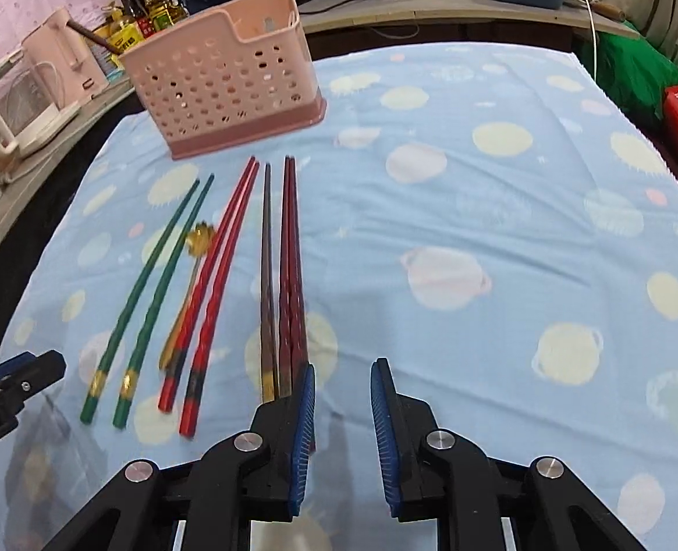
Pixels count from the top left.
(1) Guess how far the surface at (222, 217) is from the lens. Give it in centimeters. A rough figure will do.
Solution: 28
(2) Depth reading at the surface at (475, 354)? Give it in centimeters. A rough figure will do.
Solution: 16
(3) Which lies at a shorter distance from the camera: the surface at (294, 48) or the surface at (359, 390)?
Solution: surface at (359, 390)
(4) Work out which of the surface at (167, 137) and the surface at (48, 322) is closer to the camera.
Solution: surface at (48, 322)
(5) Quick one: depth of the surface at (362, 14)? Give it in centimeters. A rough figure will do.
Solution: 55
